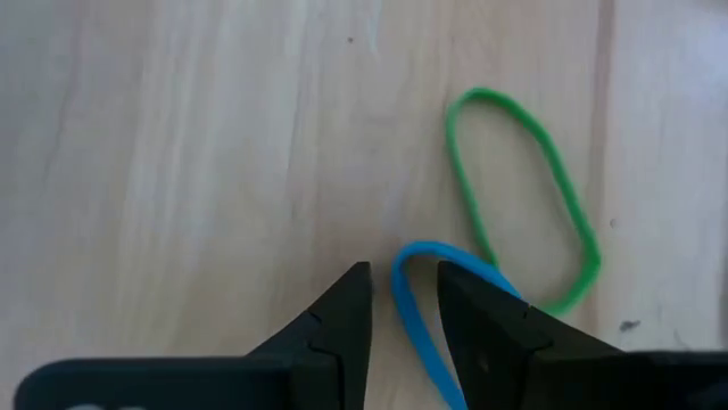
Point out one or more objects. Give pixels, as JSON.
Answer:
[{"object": "green band", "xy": [526, 195]}, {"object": "blue band", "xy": [423, 310]}]

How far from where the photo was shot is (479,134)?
11.3 centimetres

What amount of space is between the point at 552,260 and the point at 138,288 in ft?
0.403

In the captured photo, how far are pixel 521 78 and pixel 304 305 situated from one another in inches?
3.80

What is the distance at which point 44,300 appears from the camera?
0.102 m

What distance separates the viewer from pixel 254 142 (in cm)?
10.8

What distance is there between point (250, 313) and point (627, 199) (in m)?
0.121

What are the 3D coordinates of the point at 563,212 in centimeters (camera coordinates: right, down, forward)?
(6.1, 0.1, 11.4)

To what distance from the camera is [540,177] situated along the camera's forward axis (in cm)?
11.4

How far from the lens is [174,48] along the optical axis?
10.7 centimetres

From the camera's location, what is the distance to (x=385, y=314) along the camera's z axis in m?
0.109

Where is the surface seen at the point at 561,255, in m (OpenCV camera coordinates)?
(0.060, 0.015, 0.114)

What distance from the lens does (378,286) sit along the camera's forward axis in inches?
4.29

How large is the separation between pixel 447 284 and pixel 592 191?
2.36 inches

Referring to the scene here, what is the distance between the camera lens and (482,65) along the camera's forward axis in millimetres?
114
